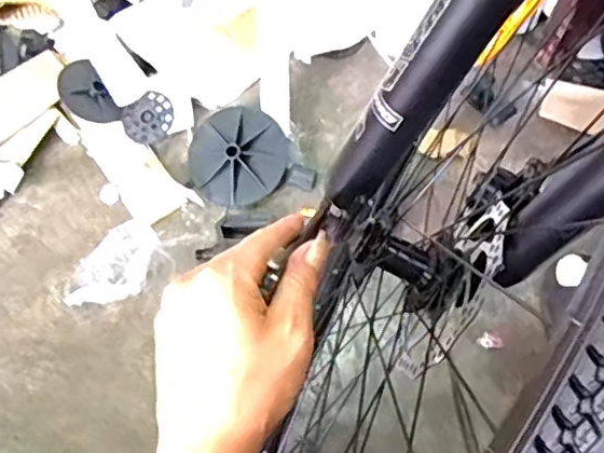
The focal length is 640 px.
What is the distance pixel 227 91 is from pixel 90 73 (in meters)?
0.189

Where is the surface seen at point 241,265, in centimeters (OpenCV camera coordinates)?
(-3.1, 2.0, 33.1)

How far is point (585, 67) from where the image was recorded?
0.947 metres

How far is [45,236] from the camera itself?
836 millimetres

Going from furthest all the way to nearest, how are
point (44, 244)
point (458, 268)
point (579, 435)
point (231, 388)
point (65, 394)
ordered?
point (44, 244)
point (65, 394)
point (458, 268)
point (231, 388)
point (579, 435)

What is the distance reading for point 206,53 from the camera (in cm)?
91.2

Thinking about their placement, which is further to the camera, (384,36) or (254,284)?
(384,36)

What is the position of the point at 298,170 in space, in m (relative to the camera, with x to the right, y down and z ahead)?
(-0.005, -0.075, 0.867)

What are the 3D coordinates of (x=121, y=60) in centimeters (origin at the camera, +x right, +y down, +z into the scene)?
(-25.2, -23.1, 89.6)

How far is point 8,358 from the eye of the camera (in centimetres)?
77.4

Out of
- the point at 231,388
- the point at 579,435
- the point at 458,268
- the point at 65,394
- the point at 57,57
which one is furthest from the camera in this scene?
the point at 57,57

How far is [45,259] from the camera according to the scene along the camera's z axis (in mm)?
825

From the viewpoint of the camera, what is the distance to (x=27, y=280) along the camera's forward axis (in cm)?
81.2

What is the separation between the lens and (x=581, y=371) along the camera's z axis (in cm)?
17.2

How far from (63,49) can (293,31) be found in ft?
1.092

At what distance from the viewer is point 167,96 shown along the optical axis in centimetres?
89.3

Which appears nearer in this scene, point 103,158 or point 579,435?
point 579,435

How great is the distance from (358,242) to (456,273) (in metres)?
0.076

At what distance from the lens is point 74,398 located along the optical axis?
75.6 centimetres

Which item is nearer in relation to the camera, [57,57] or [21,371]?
[21,371]

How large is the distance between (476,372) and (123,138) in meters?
0.551

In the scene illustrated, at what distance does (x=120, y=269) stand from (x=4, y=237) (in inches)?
6.71

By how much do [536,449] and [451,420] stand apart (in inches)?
23.90
